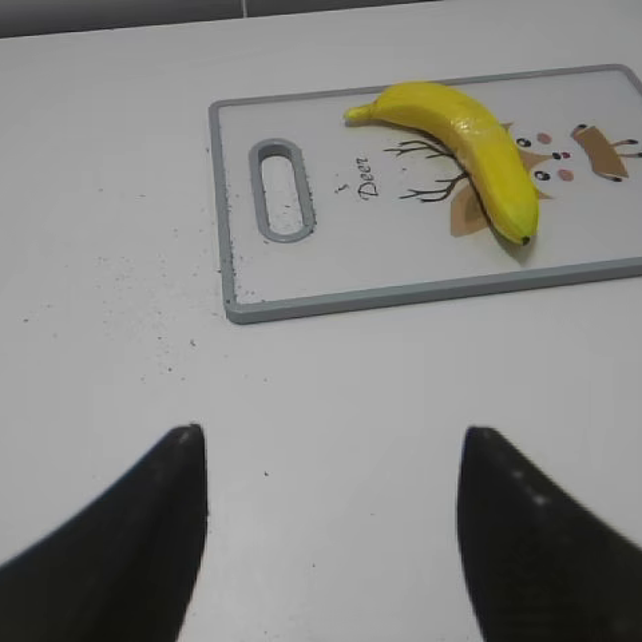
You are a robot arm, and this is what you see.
Tell me the distance from the camera to the board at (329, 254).
[A] 16.2 centimeters
[B] 26.5 centimeters
[C] 43.5 centimeters
[D] 9.9 centimeters
[C] 43.5 centimeters
Gripper aimed at the board, within 2 centimeters?
[A] Yes
[B] No
[B] No
